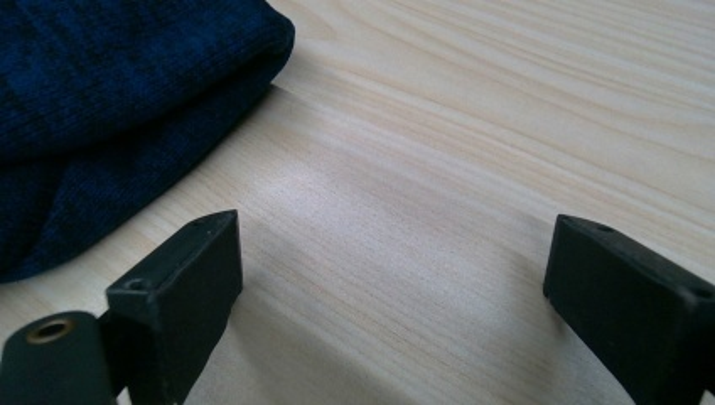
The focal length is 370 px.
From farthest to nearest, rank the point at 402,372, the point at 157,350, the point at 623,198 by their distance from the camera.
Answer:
1. the point at 623,198
2. the point at 402,372
3. the point at 157,350

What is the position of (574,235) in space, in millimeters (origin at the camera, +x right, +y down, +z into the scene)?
(46, 7, 77)

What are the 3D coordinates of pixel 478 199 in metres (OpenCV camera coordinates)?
(0.038, -0.001, 0.115)

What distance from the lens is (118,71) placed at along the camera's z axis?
0.340ft

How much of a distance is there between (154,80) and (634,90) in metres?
0.17

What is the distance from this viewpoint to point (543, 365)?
9.3 cm

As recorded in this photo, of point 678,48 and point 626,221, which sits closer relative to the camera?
point 626,221

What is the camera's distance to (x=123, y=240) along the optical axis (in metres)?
0.11

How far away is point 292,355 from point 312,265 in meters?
0.02

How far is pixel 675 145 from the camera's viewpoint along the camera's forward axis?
0.12 meters

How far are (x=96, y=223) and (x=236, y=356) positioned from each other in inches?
2.30

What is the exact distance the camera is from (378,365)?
93 millimetres

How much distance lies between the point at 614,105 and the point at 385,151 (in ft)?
0.29

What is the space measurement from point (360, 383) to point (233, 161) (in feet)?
0.26

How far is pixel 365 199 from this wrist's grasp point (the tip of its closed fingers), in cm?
1.0

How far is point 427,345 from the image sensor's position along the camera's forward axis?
0.313 ft

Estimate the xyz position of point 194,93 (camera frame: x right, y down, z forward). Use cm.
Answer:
(-5.1, -3.4, 11.6)

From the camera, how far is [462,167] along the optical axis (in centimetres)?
12.1

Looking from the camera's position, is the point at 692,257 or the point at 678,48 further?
the point at 678,48

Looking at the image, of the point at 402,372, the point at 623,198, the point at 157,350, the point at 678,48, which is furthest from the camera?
the point at 678,48

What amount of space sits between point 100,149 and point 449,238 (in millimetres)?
109

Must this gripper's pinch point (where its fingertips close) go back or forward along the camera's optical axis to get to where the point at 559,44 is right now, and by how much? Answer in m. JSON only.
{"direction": "forward", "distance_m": 0.036}

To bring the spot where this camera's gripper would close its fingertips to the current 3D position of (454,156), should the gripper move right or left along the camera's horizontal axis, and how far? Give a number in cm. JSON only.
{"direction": "right", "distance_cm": 2.4}

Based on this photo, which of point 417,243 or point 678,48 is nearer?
point 417,243

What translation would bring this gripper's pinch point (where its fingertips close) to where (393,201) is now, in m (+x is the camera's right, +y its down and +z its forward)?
(0.003, -0.007, 0.003)

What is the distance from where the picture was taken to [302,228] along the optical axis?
11.1 centimetres

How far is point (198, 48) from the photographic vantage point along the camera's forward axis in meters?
0.11
